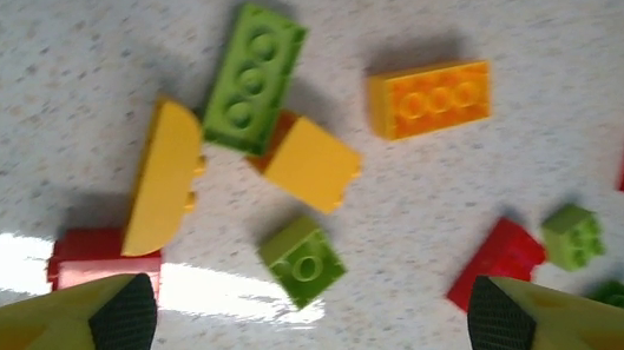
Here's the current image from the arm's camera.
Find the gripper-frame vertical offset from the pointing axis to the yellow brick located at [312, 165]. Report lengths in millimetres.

down by 33 millimetres

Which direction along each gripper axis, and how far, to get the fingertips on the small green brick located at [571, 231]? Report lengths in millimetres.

right by 169 millimetres, down by 121 millimetres and forward by 170 millimetres

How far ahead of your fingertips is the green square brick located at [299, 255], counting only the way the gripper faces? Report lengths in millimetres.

103 millimetres

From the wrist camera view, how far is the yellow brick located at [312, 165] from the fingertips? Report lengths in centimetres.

11.0 centimetres

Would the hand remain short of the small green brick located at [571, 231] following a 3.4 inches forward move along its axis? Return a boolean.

true

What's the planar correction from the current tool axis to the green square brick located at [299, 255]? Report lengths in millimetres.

left by 6 millimetres and down by 82 millimetres

